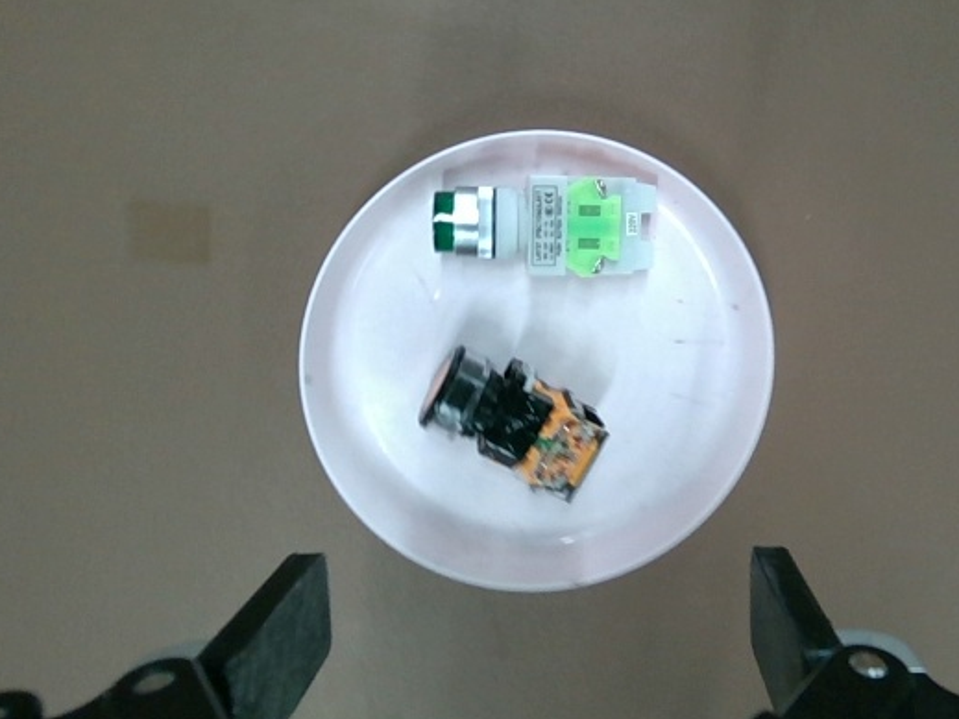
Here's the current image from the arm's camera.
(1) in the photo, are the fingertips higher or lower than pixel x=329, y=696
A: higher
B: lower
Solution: A
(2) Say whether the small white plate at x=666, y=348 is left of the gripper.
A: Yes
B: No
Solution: B
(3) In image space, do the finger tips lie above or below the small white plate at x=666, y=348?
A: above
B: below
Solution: B
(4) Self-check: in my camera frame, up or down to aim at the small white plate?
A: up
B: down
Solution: A
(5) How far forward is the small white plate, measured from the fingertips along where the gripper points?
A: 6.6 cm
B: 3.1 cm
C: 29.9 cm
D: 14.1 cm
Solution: D
